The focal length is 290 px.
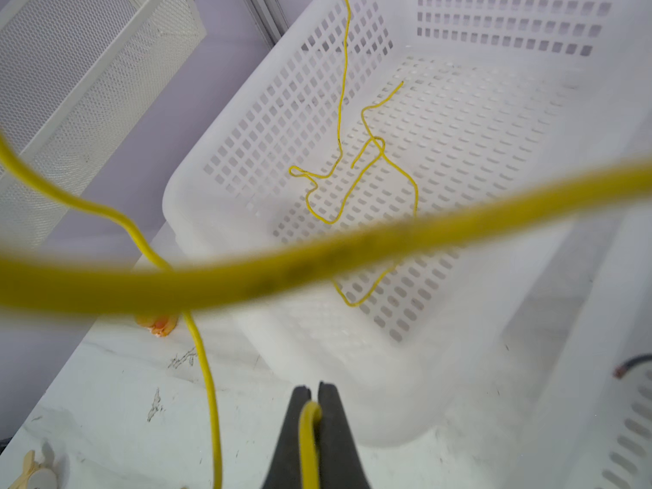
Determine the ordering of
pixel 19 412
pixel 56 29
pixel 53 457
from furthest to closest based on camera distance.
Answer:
pixel 19 412 > pixel 53 457 > pixel 56 29

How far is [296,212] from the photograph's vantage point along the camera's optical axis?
1.021 ft

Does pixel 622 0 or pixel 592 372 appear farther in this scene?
pixel 622 0

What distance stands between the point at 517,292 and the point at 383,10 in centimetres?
31.6

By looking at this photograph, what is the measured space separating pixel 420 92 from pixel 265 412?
1.074 ft

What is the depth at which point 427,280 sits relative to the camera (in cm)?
23.5

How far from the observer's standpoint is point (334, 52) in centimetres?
29.5

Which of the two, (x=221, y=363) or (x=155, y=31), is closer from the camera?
(x=155, y=31)

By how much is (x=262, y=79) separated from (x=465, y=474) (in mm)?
322

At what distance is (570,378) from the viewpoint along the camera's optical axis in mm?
107

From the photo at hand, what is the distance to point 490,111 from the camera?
0.270 m

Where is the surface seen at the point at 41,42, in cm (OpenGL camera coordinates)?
(-27.4, 18.3, -25.9)

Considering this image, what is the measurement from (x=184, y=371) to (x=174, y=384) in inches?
0.63

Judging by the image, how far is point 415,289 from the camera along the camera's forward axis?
0.236 metres

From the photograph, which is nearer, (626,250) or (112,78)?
(626,250)

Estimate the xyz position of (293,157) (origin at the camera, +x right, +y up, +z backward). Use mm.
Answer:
(-36, 89, -312)

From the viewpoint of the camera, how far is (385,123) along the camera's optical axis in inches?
12.27

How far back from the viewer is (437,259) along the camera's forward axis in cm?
23.8

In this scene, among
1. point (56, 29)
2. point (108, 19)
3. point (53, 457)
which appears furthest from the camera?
point (53, 457)

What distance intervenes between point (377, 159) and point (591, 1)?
0.614 feet

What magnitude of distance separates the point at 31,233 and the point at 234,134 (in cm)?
18.7

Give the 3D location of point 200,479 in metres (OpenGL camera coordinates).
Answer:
(-0.109, -0.189, -0.251)

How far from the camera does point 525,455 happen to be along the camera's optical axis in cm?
10.5
